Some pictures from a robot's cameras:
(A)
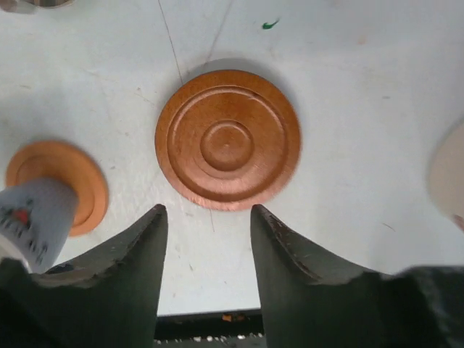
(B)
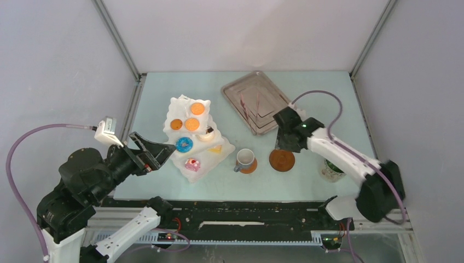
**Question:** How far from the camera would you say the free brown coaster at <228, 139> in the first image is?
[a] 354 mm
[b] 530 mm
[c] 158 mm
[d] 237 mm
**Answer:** [d]

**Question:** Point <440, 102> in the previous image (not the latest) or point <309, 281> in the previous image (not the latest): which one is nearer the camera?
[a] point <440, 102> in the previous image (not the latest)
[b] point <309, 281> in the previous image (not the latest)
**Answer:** [b]

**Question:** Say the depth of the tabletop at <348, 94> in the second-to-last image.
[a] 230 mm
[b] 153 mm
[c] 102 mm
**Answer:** [a]

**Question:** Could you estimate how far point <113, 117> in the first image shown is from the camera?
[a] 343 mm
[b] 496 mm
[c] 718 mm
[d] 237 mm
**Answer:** [d]

